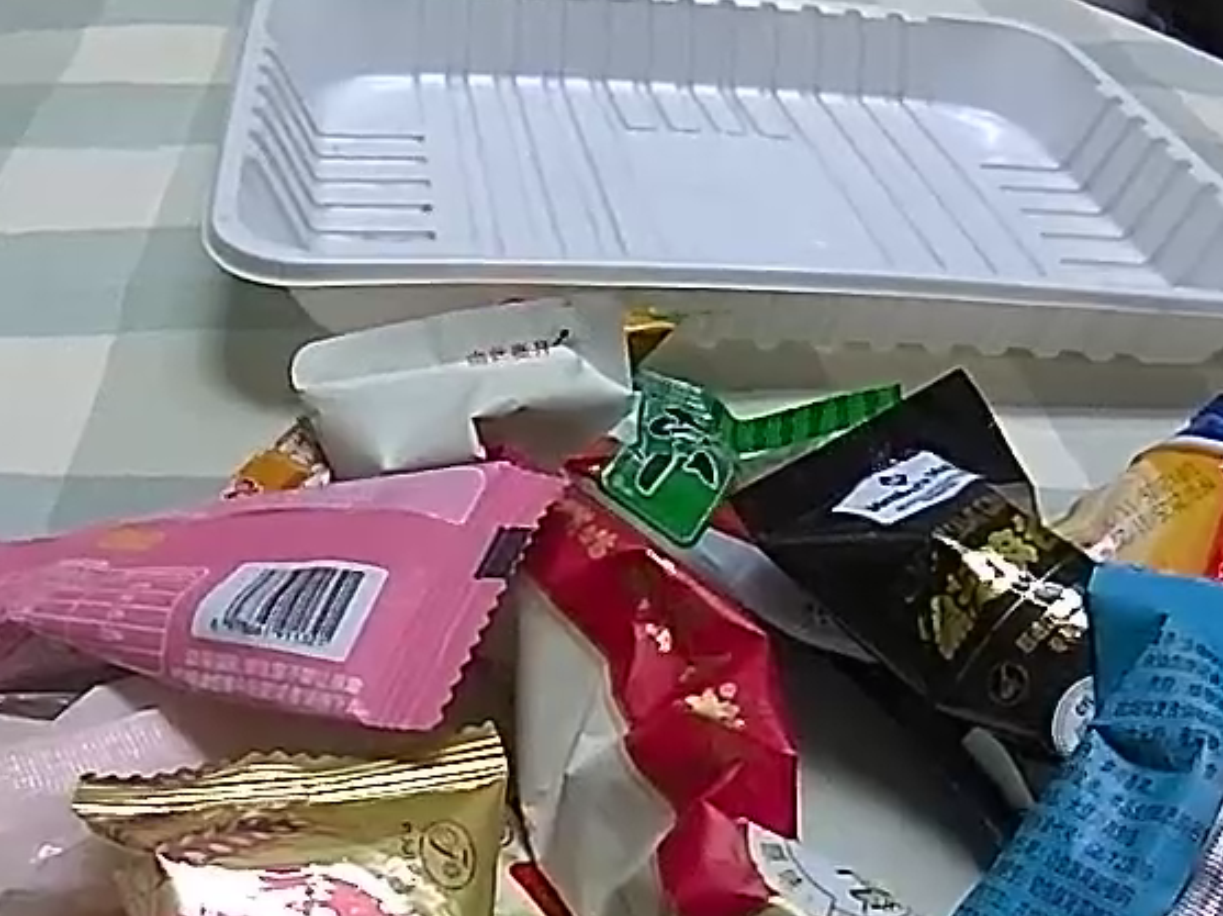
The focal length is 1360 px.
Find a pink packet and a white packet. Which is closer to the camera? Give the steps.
Pink packet: at (332, 596), depth ≈ 17.6 cm
White packet: at (394, 398), depth ≈ 21.4 cm
Depths: 17.6 < 21.4
Closer: pink packet
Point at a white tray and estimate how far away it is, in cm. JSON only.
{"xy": [784, 170], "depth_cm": 37.2}
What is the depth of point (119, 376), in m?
0.29
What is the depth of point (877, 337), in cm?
29.2
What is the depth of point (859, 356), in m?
0.30
